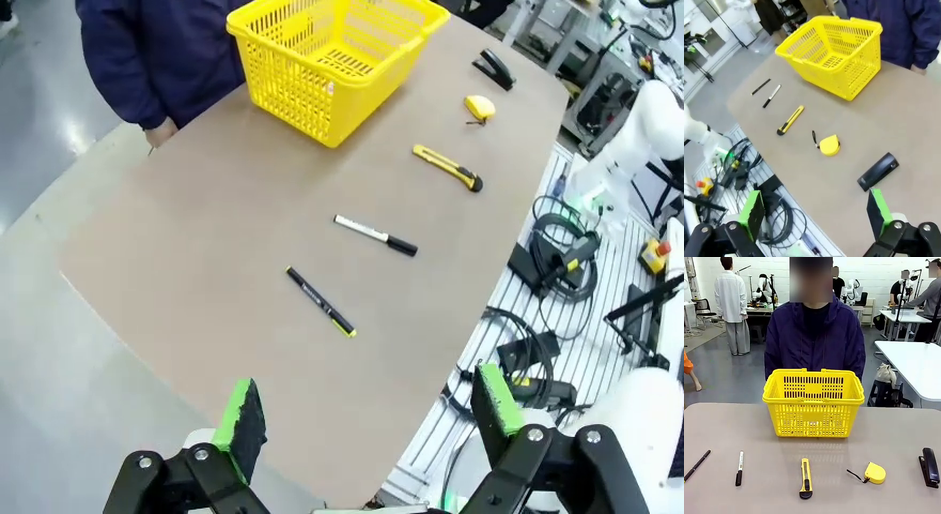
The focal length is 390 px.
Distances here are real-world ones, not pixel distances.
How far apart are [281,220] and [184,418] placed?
98.3 cm

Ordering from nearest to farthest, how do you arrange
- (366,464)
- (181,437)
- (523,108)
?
1. (366,464)
2. (523,108)
3. (181,437)

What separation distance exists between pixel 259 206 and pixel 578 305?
732 millimetres

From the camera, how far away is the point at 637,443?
26.3cm

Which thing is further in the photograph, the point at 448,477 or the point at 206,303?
the point at 448,477

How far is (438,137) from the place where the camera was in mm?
715

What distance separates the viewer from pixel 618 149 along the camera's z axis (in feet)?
2.497

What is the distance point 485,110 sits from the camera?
750mm

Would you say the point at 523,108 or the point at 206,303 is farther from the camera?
the point at 523,108

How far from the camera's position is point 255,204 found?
0.585m

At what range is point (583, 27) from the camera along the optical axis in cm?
152.5

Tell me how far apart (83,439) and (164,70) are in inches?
49.53

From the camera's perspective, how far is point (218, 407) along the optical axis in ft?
1.490

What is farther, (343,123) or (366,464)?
(343,123)

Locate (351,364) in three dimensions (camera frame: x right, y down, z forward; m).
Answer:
(0.015, 0.140, 0.508)

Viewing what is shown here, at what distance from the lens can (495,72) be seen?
0.838 m

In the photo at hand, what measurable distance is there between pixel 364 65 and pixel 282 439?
729 mm

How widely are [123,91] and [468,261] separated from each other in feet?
2.492

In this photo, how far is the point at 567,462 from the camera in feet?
0.265

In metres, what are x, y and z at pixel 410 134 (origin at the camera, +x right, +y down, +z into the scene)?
(0.136, -0.240, 0.706)

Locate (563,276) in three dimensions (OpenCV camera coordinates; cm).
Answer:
(51.2, 3.8, 78.2)

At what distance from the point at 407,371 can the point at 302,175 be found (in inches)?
13.70

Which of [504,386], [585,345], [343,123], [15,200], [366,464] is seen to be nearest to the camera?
[504,386]
